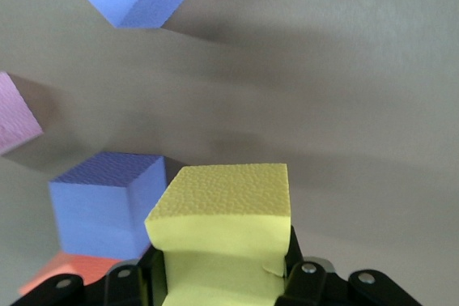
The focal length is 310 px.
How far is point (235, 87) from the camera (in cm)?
23.4
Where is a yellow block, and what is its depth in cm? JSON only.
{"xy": [219, 222], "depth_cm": 12.2}
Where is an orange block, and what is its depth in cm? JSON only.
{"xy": [90, 268], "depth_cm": 25.0}
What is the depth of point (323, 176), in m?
0.241
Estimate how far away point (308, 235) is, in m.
0.259
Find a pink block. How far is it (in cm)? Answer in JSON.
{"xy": [13, 125], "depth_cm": 25.3}
